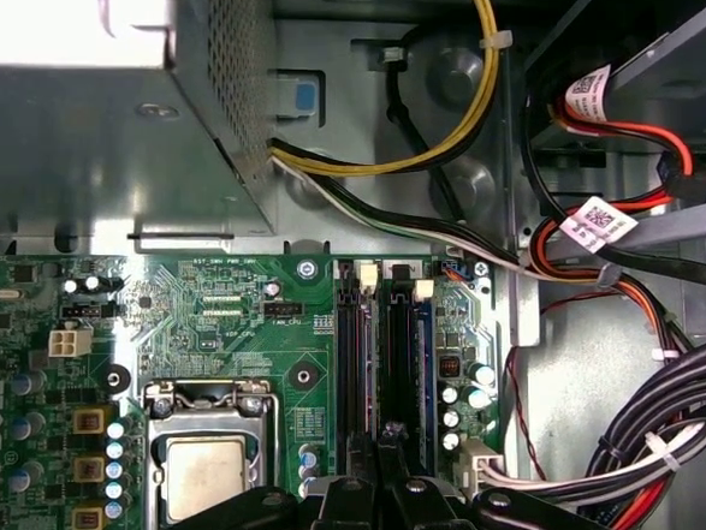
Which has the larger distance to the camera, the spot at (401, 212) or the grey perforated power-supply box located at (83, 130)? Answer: the spot at (401, 212)
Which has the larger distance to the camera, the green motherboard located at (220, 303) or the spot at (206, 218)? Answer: the green motherboard located at (220, 303)
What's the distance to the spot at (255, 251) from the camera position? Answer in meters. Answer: 0.201 meters
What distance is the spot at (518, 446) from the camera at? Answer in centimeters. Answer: 20.7 centimeters
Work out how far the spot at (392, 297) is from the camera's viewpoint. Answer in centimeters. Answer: 18.8 centimeters
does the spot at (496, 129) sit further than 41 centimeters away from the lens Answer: no
